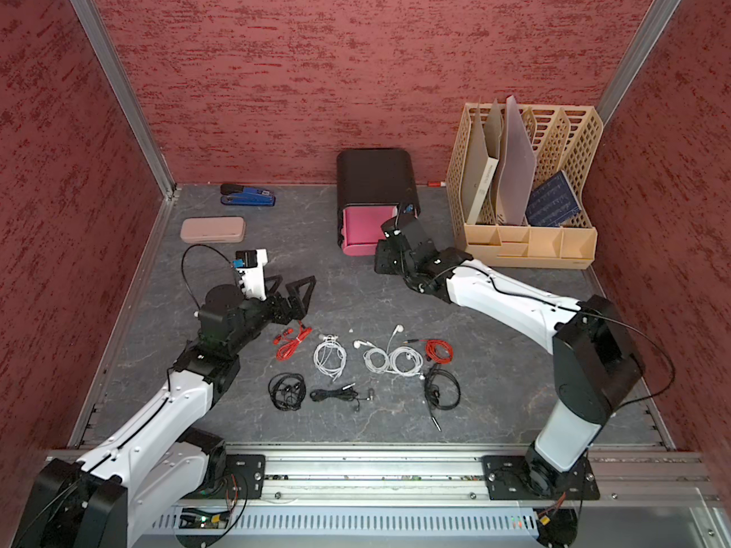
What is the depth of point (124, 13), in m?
0.88
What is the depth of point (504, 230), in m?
1.03
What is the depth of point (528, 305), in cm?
52.6
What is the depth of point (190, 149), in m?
1.17
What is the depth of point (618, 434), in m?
0.81
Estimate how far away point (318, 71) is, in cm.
97.3
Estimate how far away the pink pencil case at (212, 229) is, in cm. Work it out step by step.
Edges: (180, 229), (245, 229)
Physical size ≈ 17.6 cm
Size in pixels = 245 - 180 = 65 px
Focal length ≈ 410 px
Distance from the camera = focal length · physical size / size in pixels = 410 · 17.6 / 65 = 111.0 cm
